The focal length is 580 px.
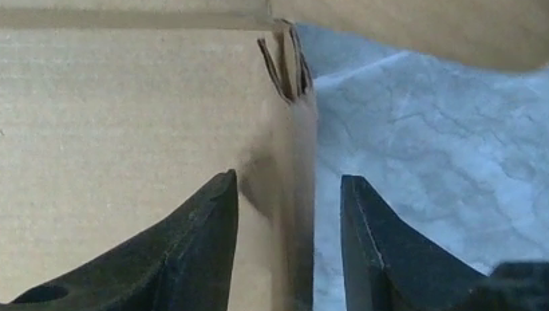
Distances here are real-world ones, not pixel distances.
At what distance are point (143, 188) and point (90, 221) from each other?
0.063 feet

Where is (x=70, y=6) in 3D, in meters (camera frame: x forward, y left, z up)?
(0.142, 0.049, 0.036)

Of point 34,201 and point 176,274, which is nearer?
point 176,274

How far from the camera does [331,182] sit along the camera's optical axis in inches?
6.53

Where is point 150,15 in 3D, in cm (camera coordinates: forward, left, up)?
(14.3, 3.0, 3.5)

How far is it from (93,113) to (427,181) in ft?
0.307

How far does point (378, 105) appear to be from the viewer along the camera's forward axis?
154 mm

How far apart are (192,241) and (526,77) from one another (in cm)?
10.3

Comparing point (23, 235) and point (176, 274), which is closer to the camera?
point (176, 274)

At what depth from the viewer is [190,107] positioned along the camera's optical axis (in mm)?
153

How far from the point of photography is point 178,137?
15.7cm

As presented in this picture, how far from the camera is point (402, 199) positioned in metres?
0.168

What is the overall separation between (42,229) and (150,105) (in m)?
0.050

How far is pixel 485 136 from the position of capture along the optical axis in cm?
15.8

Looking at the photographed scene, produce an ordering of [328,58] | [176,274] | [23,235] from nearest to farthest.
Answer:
1. [176,274]
2. [328,58]
3. [23,235]

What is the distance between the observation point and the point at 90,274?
3.36 inches

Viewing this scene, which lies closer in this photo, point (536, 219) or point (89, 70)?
point (89, 70)

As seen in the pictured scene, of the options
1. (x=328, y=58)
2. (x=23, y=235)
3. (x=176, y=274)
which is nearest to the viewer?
(x=176, y=274)

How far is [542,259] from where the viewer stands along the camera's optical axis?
0.178m

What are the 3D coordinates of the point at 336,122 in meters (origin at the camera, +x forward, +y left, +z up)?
(0.157, -0.017, 0.009)

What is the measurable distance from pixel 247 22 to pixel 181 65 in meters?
0.020

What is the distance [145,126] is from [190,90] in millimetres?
16

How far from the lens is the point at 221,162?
0.160 meters
